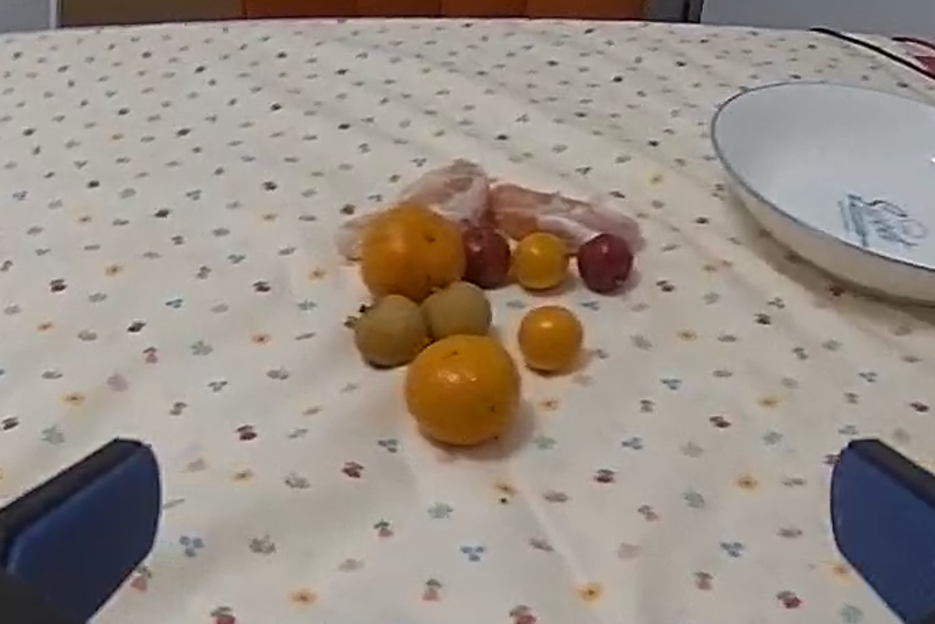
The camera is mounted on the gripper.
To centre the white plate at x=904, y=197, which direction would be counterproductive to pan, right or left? left
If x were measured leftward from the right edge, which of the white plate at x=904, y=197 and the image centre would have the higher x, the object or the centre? the centre
